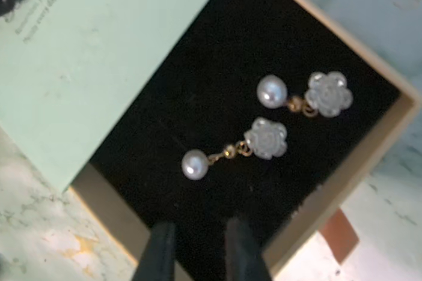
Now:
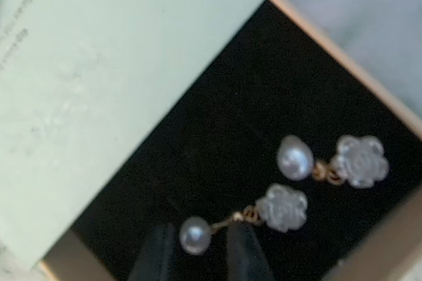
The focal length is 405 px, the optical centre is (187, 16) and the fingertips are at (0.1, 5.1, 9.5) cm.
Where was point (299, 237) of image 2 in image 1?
[281, 163]
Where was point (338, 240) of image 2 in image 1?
[314, 165]
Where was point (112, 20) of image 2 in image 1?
out of view
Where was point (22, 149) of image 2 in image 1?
[53, 93]
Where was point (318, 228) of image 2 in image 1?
[297, 154]
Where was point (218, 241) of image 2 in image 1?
[214, 170]
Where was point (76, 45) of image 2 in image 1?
[94, 6]
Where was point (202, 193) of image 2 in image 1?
[200, 130]
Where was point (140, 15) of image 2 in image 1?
out of view
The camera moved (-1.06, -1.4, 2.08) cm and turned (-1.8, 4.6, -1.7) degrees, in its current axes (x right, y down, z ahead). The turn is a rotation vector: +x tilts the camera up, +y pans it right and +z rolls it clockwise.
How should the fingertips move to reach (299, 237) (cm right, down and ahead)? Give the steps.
In image 1: (281, 163)
Lens distortion: small
With the camera's turn undone = (281, 163) rotated by (1.8, -4.6, 1.7) degrees = (242, 149)
Shift in y = 149 − 237 = -88 px
Pixels from centre = 149 − 16 = 133 px
Depth = (focal length × move down − pixels from centre × move ahead) / shift = (405 × (-1.4) − 133 × 2.08) / (-88) = (-567 − 276.64) / (-88) = -843.64 / (-88) = 9.6 cm
Right of the camera ≈ 2.6 cm
Down from the camera ≈ 4.9 cm
From the fingertips = (right, down, depth) − fingertips = (2.6, 4.9, 9.6) − (0.1, 5.1, 9.5) = (2.5, -0.2, 0.1) cm
Between the fingers? maybe
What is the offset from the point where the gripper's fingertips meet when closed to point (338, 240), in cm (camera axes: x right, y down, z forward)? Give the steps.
In image 1: (314, 165)
Lens distortion: small
With the camera's turn undone = (314, 165) rotated by (1.8, -4.6, 1.7) degrees = (274, 151)
Shift in y = 151 − 240 = -89 px
Pixels from centre = 151 − 16 = 135 px
Depth = (focal length × move down − pixels from centre × move ahead) / shift = (405 × (-1.4) − 135 × 2.08) / (-89) = (-567 − 280.8) / (-89) = -847.8 / (-89) = 9.5 cm
Right of the camera ≈ 3.5 cm
Down from the camera ≈ 4.9 cm
From the fingertips = (right, down, depth) − fingertips = (3.5, 4.9, 9.5) − (0.1, 5.1, 9.5) = (3.4, -0.2, 0.0) cm
Between the fingers? maybe
